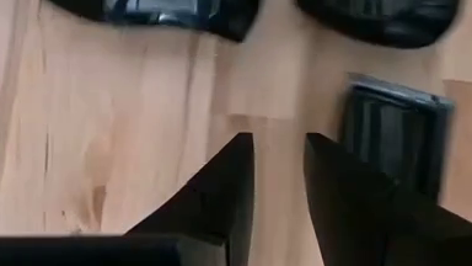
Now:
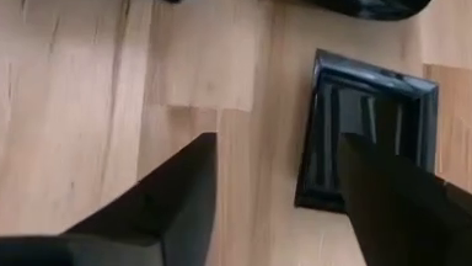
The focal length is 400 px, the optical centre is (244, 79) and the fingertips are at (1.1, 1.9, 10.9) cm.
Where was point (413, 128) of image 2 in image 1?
[431, 136]
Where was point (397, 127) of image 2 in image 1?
[419, 135]
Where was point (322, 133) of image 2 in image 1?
[350, 139]
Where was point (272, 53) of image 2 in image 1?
[312, 72]
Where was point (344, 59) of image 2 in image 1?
[373, 79]
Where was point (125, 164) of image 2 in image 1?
[196, 159]
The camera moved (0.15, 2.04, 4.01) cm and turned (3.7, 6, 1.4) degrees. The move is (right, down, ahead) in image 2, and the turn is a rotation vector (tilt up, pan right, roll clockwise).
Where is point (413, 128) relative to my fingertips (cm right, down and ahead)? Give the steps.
In image 1: (431, 136)
Lens distortion: small
With the camera's turn undone = (431, 136) rotated by (-3.7, -6, -1.4) degrees = (385, 156)
Parallax in x = 385 - 413 = -28 px
Pixels from centre = 385 - 244 = 141 px
Depth = (focal length * move right - pixels from centre * move ahead) / parallax = (400 * 0.15 - 141 * 4.01) / (-28) = (60 - 565.41) / (-28) = -505.41 / (-28) = 18.1 cm
Right of the camera = (x - centre x) * depth / focal length = (413 - 244) * 18.1 / 400 = 7.6 cm
Down from the camera = (y - centre y) * depth / focal length = (128 - 79) * 18.1 / 400 = 2.2 cm
Offset = (right, down, depth) - fingertips = (7.6, 2.2, 18.1) - (1.1, 1.9, 10.9) = (6.5, 0.3, 7.2) cm
If I closed now, would that point be between the fingertips? no
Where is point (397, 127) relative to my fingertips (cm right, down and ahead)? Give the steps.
In image 1: (419, 135)
Lens distortion: small
With the camera's turn undone = (419, 135) rotated by (-3.7, -6, -1.4) degrees = (374, 155)
Parallax in y = 155 - 127 = 28 px
Pixels from centre = 155 - 79 = 76 px
Depth = (focal length * move down - pixels from centre * move ahead) / parallax = (400 * 2.04 - 76 * 4.01) / 28 = (816 - 304.76) / 28 = 511.24 / 28 = 18.3 cm
Right of the camera = (x - centre x) * depth / focal length = (397 - 244) * 18.3 / 400 = 7.0 cm
Down from the camera = (y - centre y) * depth / focal length = (127 - 79) * 18.3 / 400 = 2.2 cm
Offset = (right, down, depth) - fingertips = (7.0, 2.2, 18.3) - (1.1, 1.9, 10.9) = (5.9, 0.3, 7.4) cm
If I closed now, would that point be between the fingertips? no
